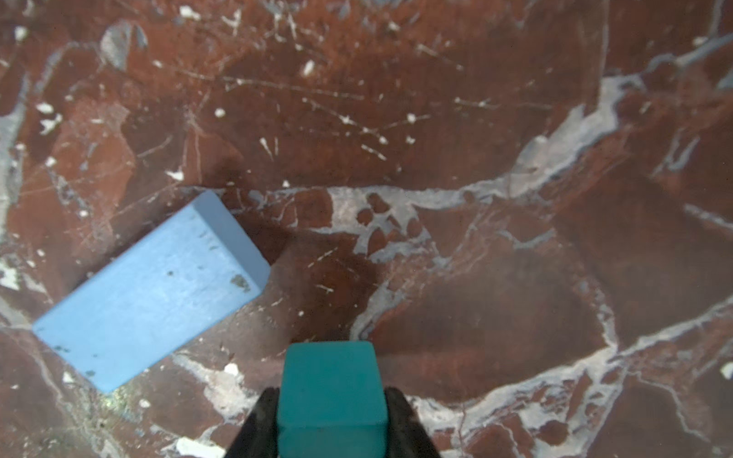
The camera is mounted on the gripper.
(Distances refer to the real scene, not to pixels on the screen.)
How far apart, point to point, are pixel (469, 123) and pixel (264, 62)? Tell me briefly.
Looks like 5.7 cm.
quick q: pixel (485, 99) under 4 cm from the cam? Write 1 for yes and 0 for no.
0
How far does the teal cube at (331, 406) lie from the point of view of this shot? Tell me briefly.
8.3 cm.
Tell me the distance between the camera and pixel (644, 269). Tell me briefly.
Somewhere near 11.4 cm.
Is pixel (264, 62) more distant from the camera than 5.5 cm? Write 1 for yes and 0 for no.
1
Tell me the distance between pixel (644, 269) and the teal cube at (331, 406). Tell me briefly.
Somewhere around 11.0 cm.
